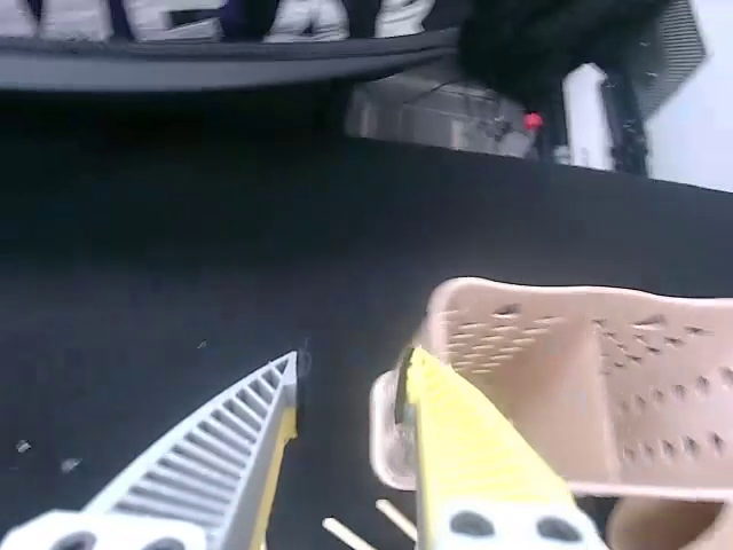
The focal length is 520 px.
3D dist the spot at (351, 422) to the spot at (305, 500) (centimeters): 5.1
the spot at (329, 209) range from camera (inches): 15.0
